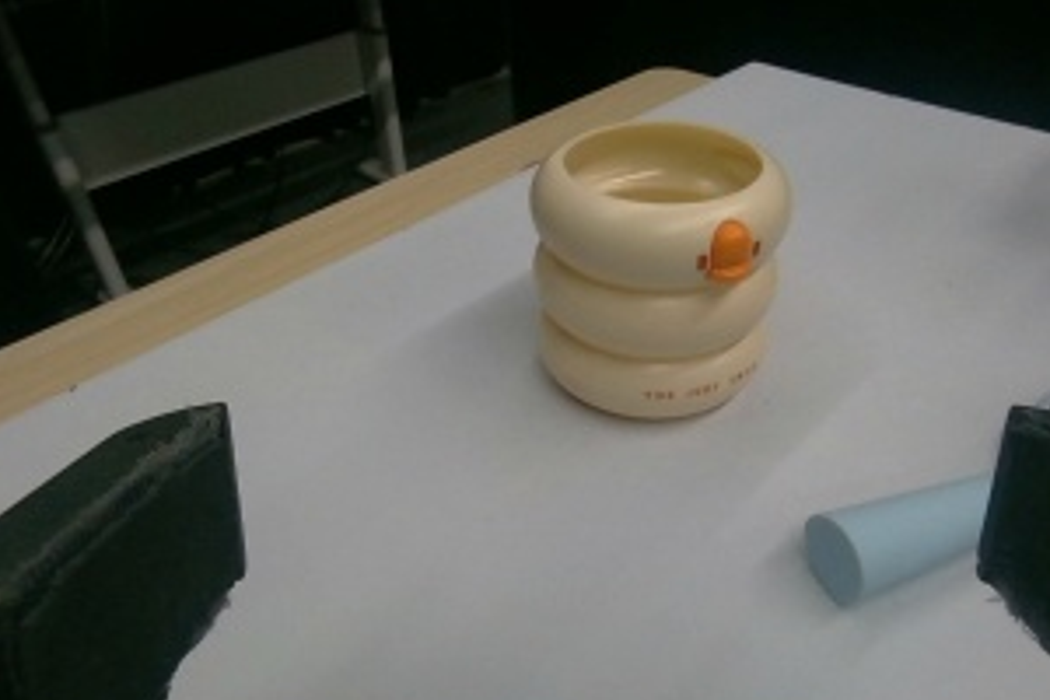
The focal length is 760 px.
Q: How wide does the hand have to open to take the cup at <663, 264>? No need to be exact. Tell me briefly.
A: 10 centimeters wide.
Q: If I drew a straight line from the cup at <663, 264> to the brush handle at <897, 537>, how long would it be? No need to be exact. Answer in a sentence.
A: It's about 12 centimeters.
